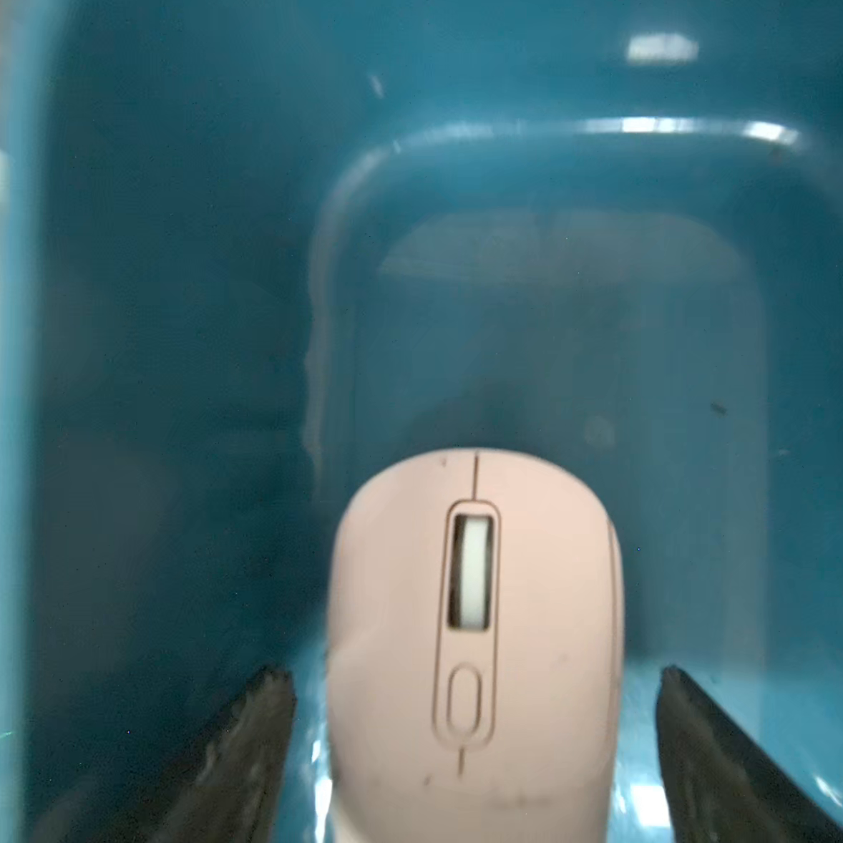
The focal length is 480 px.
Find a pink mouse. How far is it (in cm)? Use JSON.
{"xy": [476, 616], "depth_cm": 8.9}
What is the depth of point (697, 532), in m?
0.116
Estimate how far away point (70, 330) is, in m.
0.064
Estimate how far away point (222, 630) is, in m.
0.094
